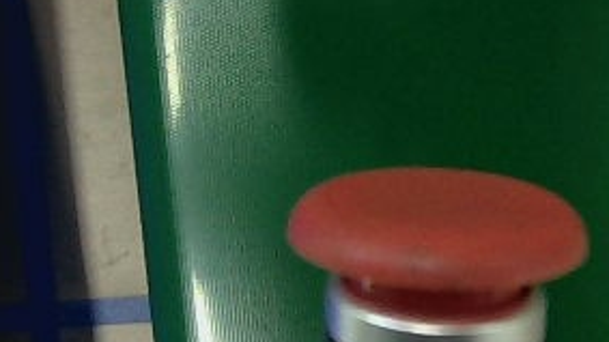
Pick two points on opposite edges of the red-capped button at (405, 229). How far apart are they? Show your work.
True span ≈ 4.6 cm
Edge pixels: (291, 221), (585, 243)
Apparent span = √((585 − 291)² + (243 − 221)²) = 295 px
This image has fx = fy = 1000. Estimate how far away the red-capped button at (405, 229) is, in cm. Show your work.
Depth = focal length × true span / apparent span = 1000 × 4.6 / 295 = 15.6 cm
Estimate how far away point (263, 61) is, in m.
0.264
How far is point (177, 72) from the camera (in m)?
0.264
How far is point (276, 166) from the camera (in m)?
0.269
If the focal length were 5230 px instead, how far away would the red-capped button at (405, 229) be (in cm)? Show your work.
Depth = focal length × true span / apparent span = 5230 × 4.6 / 295 = 81.6 cm
